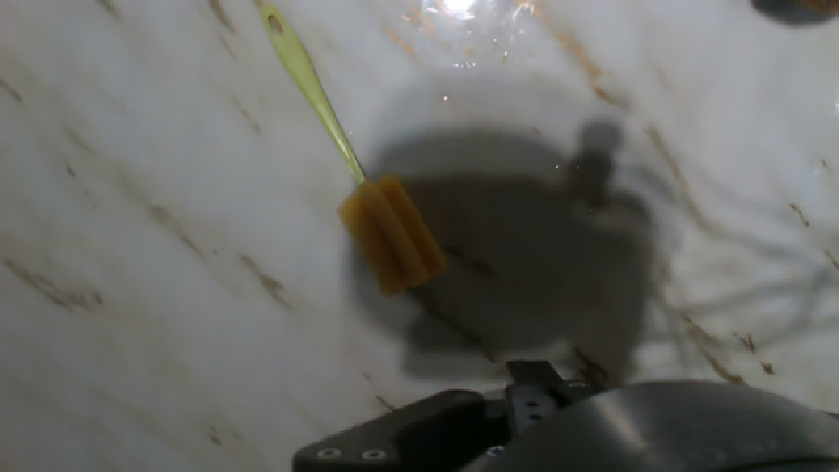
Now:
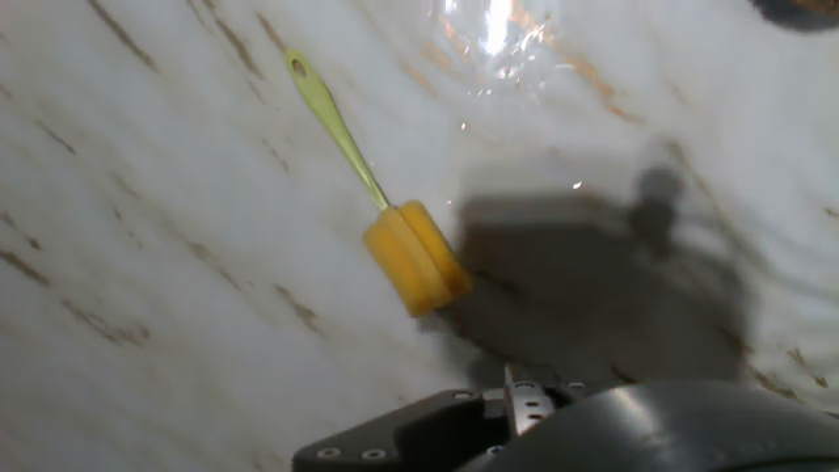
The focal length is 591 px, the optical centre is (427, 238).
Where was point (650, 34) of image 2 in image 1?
[641, 15]
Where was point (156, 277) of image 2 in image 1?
[112, 240]
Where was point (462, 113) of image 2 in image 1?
[444, 83]
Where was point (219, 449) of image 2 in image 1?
[177, 418]
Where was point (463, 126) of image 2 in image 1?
[445, 98]
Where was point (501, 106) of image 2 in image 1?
[486, 80]
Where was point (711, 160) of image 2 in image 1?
[689, 146]
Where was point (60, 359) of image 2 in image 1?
[5, 323]
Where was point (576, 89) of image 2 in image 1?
[563, 67]
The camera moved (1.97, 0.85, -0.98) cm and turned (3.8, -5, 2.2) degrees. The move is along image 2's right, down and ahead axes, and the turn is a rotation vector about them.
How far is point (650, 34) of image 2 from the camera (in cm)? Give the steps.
In image 1: (641, 15)
Lens distortion: small
Without the rotation = (641, 15) rotated by (-3.8, 5, -2.2) degrees = (687, 43)
Shift in x = 687 - 650 = 37 px
Pixels from centre = 687 - 427 = 260 px
Depth = (focal length * move right - pixels from centre * move ahead) / shift = (591 * 1.97 - 260 * (-0.98)) / 37 = (1164.27 - (-254.8)) / 37 = 1419.07 / 37 = 38.4 cm
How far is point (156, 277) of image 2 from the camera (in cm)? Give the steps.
In image 1: (112, 240)
Lens distortion: small
Without the rotation = (112, 240) rotated by (-3.8, 5, -2.2) degrees = (176, 289)
Shift in x = 176 - 156 = 20 px
Pixels from centre = 176 - 427 = -251 px
Depth = (focal length * move right - pixels from centre * move ahead) / shift = (591 * 1.97 - (-251) * (-0.98)) / 20 = (1164.27 - 245.98) / 20 = 918.29 / 20 = 45.9 cm
